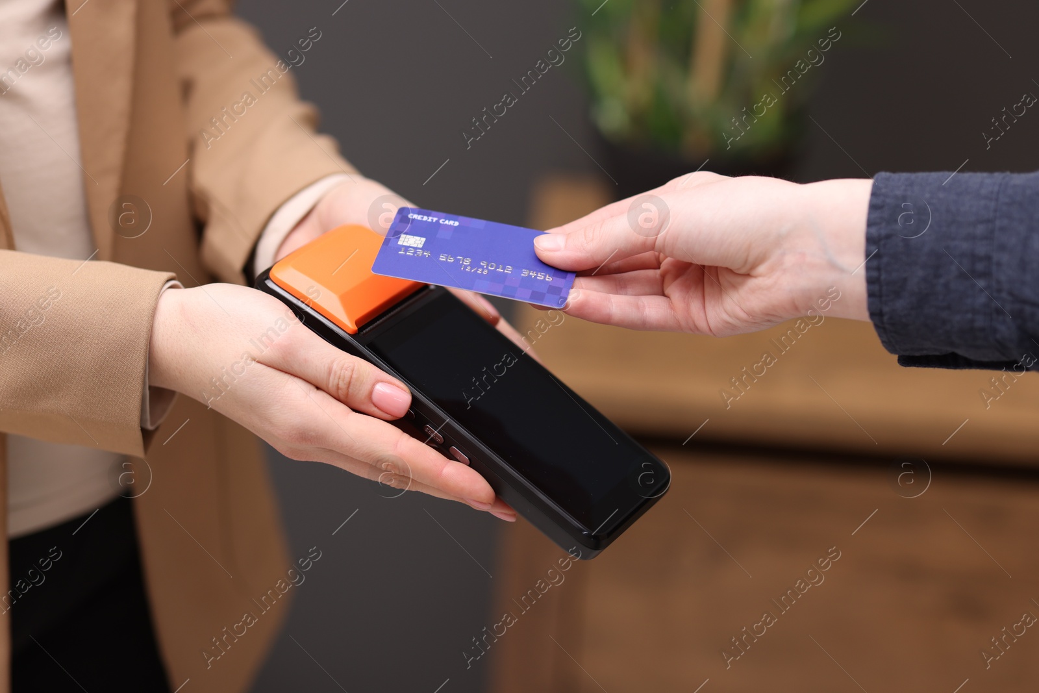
measured depth of the blue credit card at pixel column 470, row 256: 47.3 cm.
point column 698, row 208 to the blue credit card at pixel column 470, row 256 dist: 10.1 cm.
distance camera to the orange top of terminal at pixel column 341, row 277: 47.7 cm.
point-to-point distance point column 401, row 391–the orange top of terminal at pixel column 341, row 277: 6.5 cm.
point column 882, row 298 to point column 26, row 57 dist: 36.9 cm.
point column 698, row 208 distance from viewpoint: 45.6 cm.
